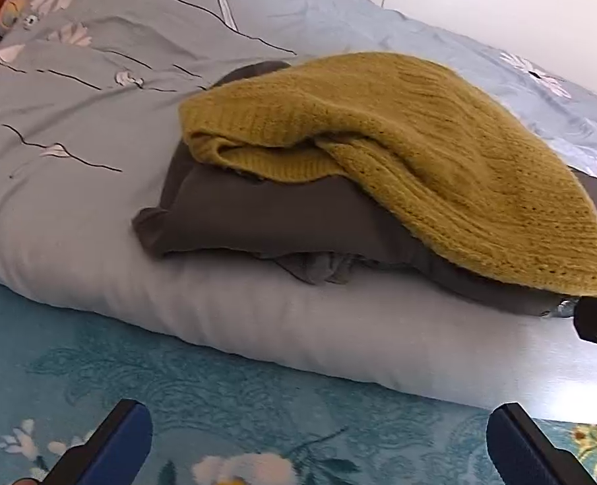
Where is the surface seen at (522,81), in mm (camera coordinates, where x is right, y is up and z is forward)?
(499, 376, 761)

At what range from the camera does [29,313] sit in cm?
28.0

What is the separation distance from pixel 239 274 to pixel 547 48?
1415mm

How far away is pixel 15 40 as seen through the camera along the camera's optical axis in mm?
509

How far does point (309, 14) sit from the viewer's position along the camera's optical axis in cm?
70.1

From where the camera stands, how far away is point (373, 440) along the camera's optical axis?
24.2 cm

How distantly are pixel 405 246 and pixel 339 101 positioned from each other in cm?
11.5

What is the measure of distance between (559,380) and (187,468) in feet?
0.903

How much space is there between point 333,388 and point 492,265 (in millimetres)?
140

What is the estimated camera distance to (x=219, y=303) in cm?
26.0

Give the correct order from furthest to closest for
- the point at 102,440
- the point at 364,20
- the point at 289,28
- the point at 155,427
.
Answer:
1. the point at 364,20
2. the point at 289,28
3. the point at 155,427
4. the point at 102,440

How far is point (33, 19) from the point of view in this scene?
537mm

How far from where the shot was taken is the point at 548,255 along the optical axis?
0.838ft

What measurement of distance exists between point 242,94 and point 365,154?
102 mm

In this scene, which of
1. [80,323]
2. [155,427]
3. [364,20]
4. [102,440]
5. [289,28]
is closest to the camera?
[102,440]

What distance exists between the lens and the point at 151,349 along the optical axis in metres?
0.275

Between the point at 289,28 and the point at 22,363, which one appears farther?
the point at 289,28

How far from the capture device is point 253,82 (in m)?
0.290

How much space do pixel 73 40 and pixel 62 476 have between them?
0.650 m

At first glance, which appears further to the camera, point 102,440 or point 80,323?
point 80,323

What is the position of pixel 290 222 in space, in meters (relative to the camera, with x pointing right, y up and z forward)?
(-0.005, 0.013, 0.257)

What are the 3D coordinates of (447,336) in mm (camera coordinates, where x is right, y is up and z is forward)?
(103, -64, 259)
